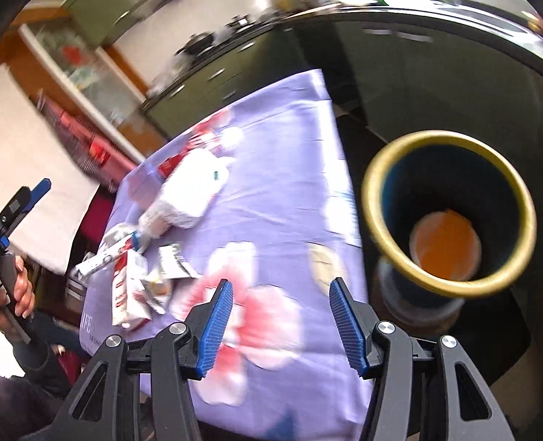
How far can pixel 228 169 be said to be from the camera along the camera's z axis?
1.116 ft

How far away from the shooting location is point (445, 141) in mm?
238

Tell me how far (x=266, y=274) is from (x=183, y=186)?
6.01 inches

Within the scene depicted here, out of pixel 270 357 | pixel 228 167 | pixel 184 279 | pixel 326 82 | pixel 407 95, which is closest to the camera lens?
pixel 270 357

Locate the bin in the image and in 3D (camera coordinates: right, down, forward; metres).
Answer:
[445, 287], at (0.159, 0.059, 0.155)

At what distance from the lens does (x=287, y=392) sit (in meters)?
0.14

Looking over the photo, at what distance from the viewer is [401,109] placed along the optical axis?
71.4cm

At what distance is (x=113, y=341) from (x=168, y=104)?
1944 mm

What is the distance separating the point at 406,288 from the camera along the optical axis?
361 millimetres

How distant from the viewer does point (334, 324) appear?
154 millimetres

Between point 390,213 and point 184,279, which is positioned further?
point 390,213

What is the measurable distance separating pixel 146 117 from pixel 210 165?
1.77m

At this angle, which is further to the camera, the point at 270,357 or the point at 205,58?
the point at 205,58

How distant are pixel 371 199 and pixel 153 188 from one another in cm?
32.1

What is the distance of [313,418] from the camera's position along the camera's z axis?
117 mm

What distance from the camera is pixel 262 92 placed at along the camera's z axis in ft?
1.37

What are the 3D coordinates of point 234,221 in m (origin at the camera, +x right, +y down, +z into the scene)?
(-0.044, 0.002, 0.268)

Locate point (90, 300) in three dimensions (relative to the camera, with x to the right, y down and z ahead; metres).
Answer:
(-0.429, 0.181, 0.380)
